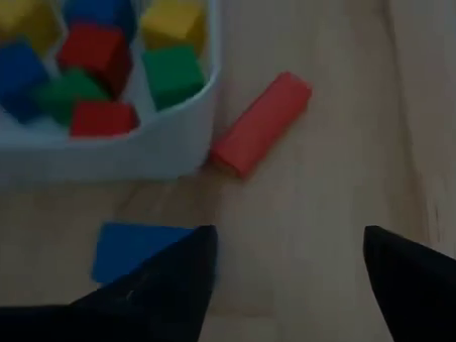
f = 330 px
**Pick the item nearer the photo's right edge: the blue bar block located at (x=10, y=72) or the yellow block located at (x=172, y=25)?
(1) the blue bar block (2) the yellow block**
(2) the yellow block

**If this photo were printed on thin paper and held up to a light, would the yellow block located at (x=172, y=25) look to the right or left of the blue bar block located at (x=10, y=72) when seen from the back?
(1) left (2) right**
(1) left

